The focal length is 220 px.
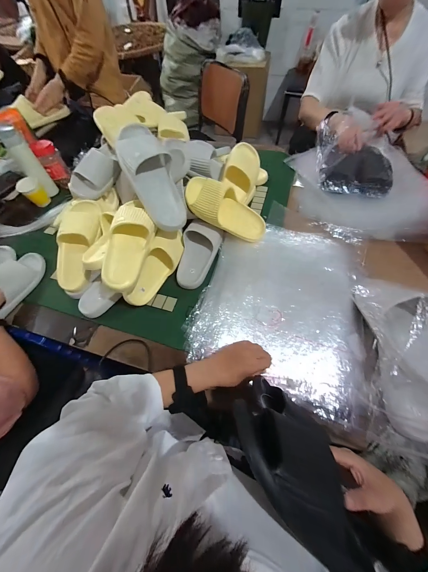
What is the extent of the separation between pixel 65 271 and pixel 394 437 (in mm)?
824

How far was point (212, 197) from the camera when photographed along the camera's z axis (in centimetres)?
57.9

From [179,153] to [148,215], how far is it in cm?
18.6

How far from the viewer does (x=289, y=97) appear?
1677mm

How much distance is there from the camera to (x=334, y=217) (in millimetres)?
678

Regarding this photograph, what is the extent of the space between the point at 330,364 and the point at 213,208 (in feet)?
1.511

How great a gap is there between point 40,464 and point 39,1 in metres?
1.321

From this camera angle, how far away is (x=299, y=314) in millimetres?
534

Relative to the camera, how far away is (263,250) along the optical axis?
60.4 centimetres

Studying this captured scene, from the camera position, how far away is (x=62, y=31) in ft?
2.579

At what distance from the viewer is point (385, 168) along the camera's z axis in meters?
0.680

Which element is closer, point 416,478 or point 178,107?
point 416,478

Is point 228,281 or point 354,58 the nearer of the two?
point 228,281

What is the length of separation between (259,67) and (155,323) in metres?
2.075

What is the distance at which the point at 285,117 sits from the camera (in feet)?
5.774

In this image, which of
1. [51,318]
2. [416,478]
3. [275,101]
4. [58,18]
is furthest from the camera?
[275,101]

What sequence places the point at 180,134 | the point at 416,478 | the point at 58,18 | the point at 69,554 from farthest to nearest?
the point at 58,18 → the point at 180,134 → the point at 416,478 → the point at 69,554

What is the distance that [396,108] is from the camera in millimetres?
754

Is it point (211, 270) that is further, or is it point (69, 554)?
point (211, 270)

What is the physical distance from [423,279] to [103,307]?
83.9 cm

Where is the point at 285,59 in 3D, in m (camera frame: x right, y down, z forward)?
(0.565, -1.780, 1.746)

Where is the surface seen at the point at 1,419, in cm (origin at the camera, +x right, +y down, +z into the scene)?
(-42.1, 26.4, 43.8)

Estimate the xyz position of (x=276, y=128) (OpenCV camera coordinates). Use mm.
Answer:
(530, -1320, 1863)
